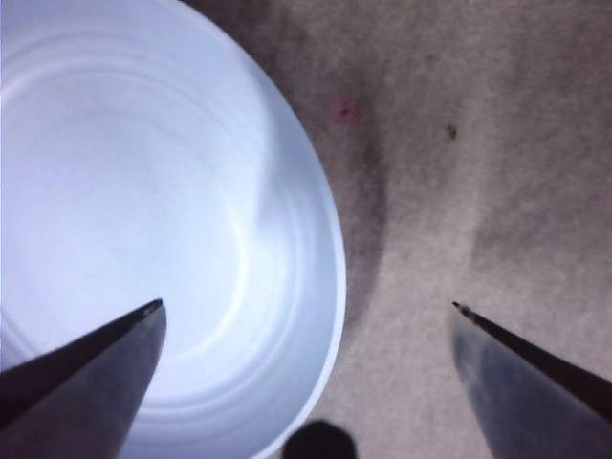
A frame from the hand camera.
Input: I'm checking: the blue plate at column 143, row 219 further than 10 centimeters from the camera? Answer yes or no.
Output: yes
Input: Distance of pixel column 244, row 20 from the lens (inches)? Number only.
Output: 6.2
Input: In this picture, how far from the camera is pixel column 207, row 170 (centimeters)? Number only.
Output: 17.5
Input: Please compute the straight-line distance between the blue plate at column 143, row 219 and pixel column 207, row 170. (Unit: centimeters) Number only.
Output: 3.8
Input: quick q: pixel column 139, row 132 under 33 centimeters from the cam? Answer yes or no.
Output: yes
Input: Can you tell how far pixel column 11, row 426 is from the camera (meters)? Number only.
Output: 0.070
